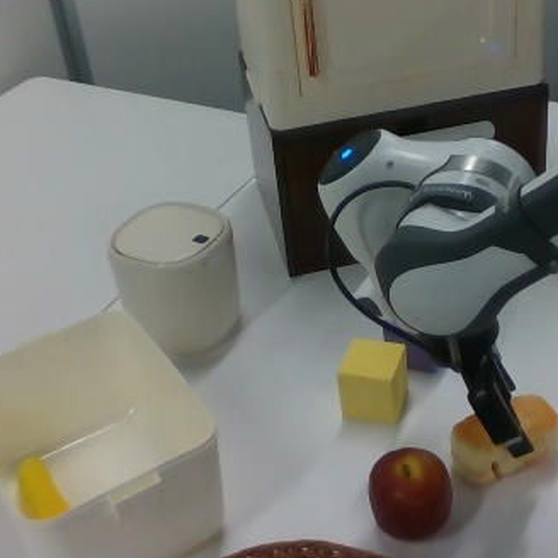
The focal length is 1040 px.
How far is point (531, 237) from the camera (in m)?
0.714
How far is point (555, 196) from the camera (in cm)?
69.3
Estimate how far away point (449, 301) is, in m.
0.758
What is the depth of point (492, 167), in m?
0.821
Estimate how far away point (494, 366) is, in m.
0.971
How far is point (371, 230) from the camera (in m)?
0.866
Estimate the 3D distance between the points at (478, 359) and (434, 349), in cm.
4.1
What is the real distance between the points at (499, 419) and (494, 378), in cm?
4.4
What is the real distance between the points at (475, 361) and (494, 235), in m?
0.253
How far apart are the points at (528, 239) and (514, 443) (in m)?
0.326
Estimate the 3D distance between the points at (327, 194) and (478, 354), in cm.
21.5
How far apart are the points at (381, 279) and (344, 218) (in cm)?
9.2
